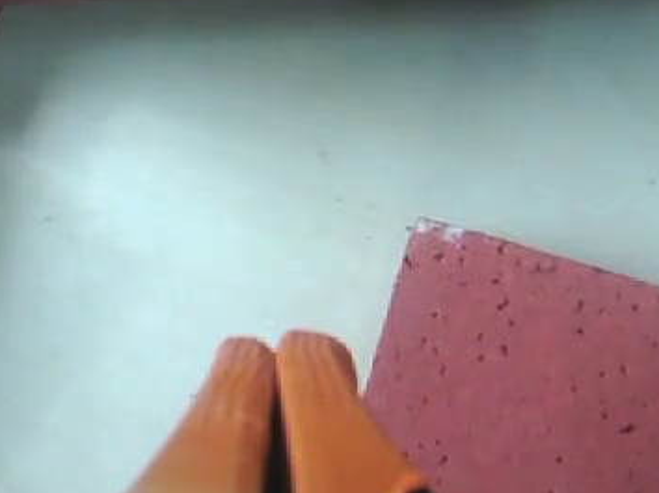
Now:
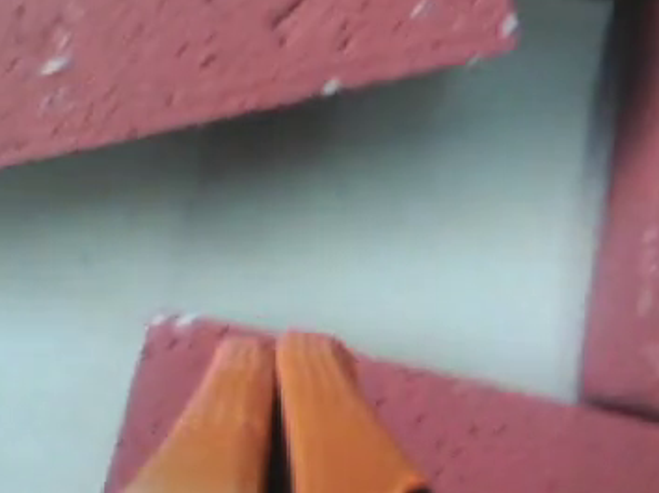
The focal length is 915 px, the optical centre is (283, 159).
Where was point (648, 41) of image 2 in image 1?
out of view
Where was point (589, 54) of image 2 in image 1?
out of view
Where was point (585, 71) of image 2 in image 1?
out of view
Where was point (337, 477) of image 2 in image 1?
on the gripper
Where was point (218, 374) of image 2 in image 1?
on the gripper
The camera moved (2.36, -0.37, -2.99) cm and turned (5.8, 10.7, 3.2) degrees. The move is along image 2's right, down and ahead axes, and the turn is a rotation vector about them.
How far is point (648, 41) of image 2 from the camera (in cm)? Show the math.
In image 1: out of view, so can't triangulate
Estimated depth ≈ 25.6 cm
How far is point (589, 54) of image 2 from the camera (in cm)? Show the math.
In image 1: out of view, so can't triangulate
Estimated depth ≈ 28.1 cm
